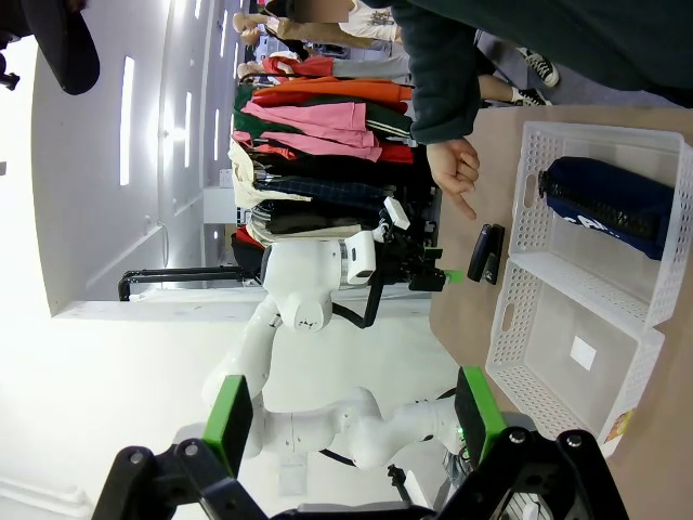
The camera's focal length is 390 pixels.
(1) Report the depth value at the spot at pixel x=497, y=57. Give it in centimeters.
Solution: That's 195.1cm.
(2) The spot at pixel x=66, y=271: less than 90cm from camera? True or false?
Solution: False.
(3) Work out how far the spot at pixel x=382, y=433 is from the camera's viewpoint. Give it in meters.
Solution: I'd say 0.940m.
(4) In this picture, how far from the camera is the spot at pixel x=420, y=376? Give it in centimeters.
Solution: The spot at pixel x=420, y=376 sits about 226.7cm away.
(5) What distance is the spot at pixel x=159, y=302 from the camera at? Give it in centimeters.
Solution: The camera is 218.5cm from the spot at pixel x=159, y=302.
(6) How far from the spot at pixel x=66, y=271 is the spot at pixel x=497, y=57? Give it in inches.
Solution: Around 114.9in, point to point.
